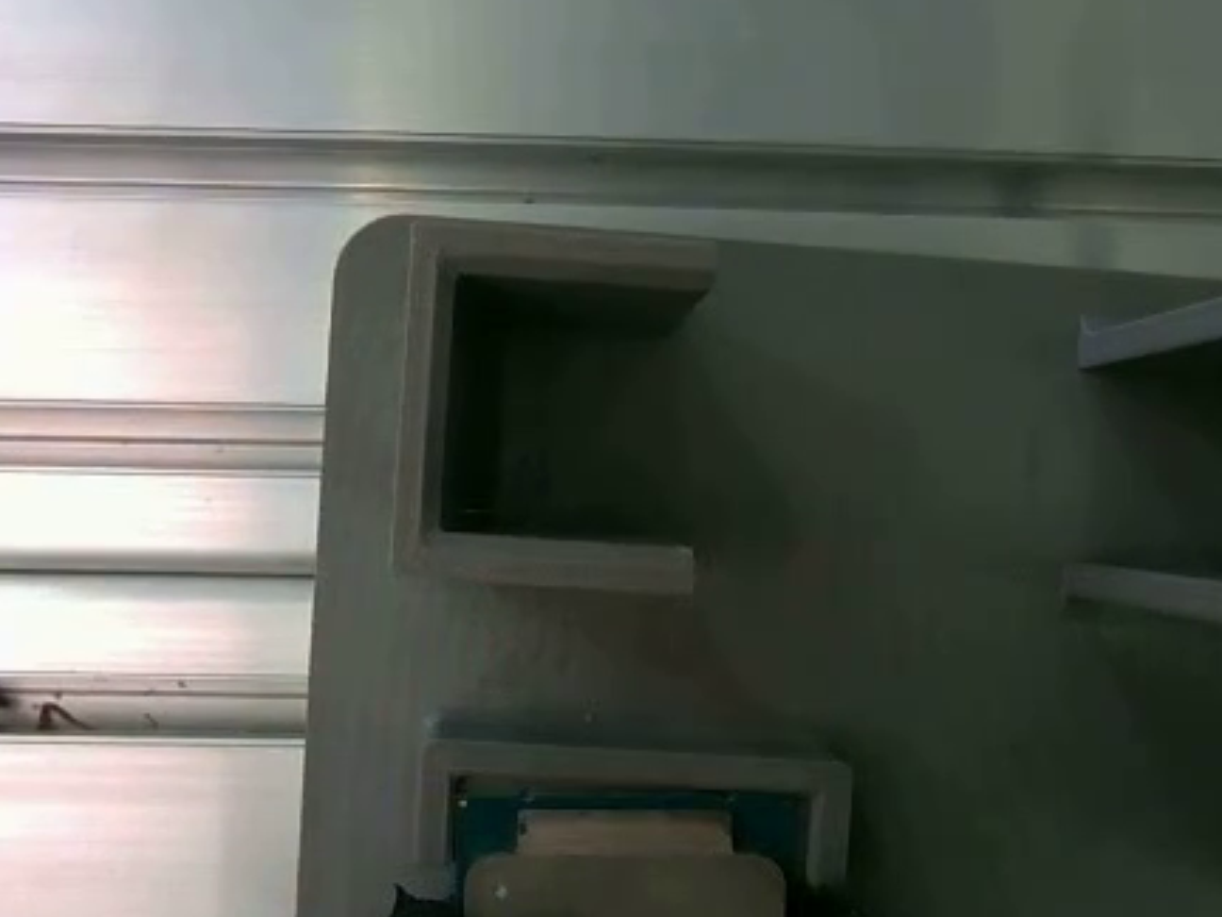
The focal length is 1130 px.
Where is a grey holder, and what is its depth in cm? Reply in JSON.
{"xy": [536, 394], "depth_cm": 15.9}
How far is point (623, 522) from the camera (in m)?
0.160
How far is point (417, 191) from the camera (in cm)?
16.5
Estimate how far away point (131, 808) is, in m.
0.166
